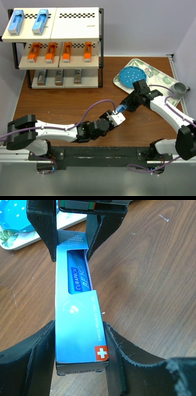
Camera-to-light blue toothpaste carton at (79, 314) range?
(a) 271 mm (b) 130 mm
(b)
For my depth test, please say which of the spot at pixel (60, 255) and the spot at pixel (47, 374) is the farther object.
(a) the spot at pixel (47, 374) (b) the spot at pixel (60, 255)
(b)
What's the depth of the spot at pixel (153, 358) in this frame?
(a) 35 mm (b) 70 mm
(b)
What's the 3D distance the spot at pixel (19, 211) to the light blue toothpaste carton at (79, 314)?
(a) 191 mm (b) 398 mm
(b)
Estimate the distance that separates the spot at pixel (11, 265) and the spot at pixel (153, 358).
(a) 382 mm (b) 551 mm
(a)
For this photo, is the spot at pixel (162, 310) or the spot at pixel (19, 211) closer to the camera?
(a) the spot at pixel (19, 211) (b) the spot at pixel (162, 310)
(b)
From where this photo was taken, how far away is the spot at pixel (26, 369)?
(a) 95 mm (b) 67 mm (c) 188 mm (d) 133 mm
(b)
